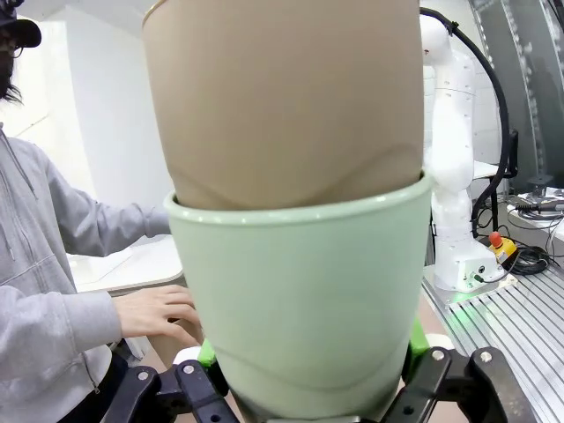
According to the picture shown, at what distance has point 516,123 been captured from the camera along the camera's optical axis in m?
2.770

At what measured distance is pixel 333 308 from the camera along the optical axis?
68 mm

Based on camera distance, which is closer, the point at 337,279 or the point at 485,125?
the point at 337,279

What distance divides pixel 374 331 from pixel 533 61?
366.2 centimetres

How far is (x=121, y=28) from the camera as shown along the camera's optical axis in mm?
2205

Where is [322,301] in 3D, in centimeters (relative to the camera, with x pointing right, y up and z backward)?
(0.8, -1.8, -6.7)

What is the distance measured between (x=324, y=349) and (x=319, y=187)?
40mm

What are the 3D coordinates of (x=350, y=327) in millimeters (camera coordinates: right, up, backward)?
(16, -26, -72)

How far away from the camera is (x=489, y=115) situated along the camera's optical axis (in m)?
3.318

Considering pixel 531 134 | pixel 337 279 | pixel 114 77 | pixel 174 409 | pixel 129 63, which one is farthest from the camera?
pixel 531 134

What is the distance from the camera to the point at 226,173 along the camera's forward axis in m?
0.064

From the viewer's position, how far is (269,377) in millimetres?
81

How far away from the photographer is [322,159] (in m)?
0.061

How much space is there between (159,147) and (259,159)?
3.028 m

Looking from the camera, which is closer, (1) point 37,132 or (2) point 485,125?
(1) point 37,132

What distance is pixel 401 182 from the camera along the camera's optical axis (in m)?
0.067

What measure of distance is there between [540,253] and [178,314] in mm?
1012

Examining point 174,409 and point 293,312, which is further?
point 174,409

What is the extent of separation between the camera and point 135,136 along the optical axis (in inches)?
93.95

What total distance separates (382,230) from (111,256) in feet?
5.216

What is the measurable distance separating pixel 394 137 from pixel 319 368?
0.195 feet

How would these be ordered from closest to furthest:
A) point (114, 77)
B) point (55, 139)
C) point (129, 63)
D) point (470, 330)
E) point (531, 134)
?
point (470, 330), point (55, 139), point (114, 77), point (129, 63), point (531, 134)

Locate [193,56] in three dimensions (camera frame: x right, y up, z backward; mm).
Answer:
(-18, 32, -56)
